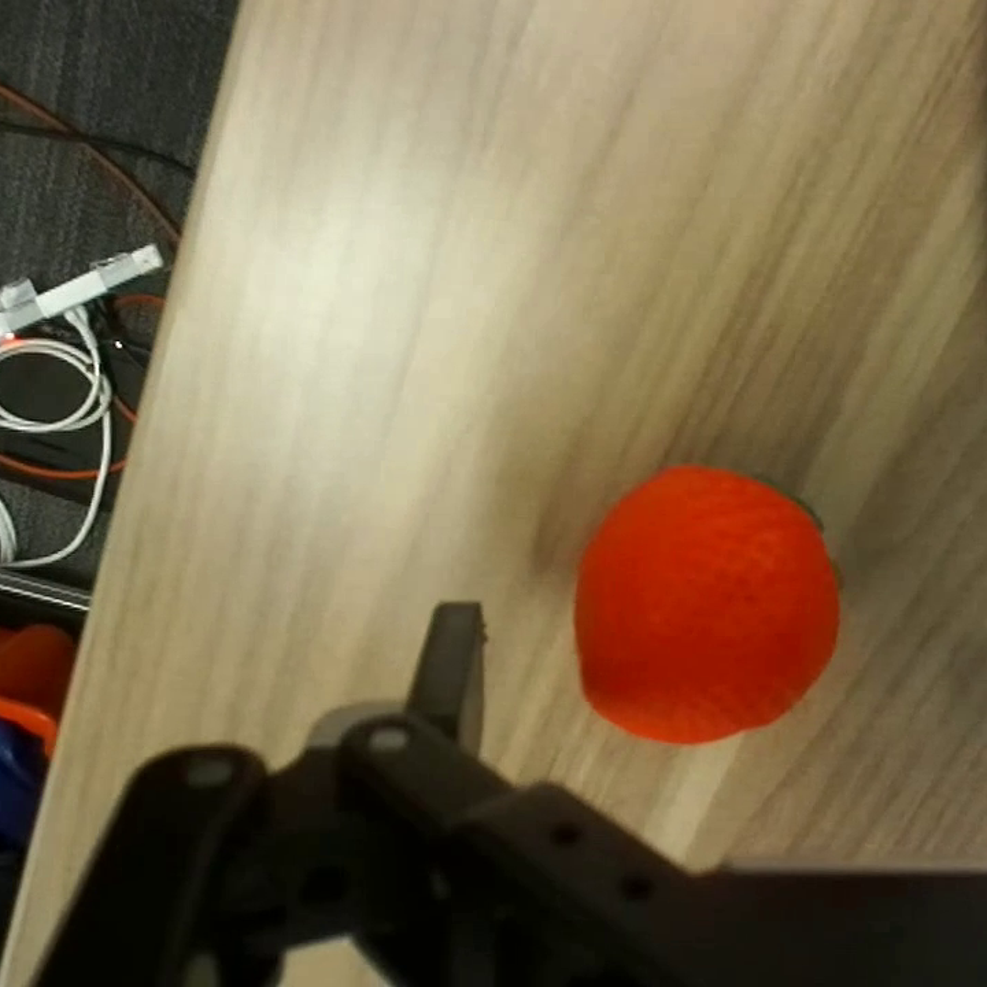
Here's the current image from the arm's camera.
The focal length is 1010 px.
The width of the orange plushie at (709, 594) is 4.1 cm.
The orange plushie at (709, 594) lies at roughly 14.6 cm from the camera.
